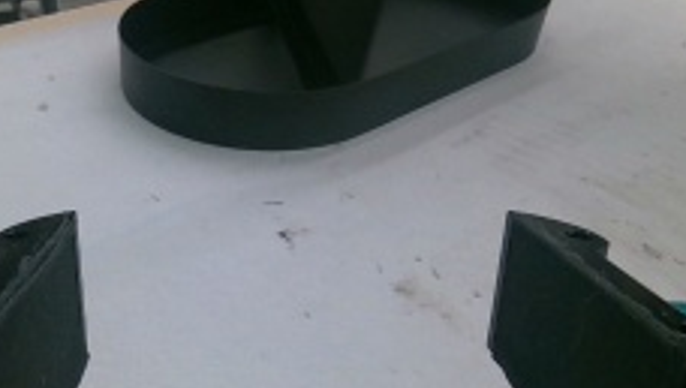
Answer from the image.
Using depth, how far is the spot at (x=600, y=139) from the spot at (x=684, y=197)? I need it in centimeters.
5.2 cm

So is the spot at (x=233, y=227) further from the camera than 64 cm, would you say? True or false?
false

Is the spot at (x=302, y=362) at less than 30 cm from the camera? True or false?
true

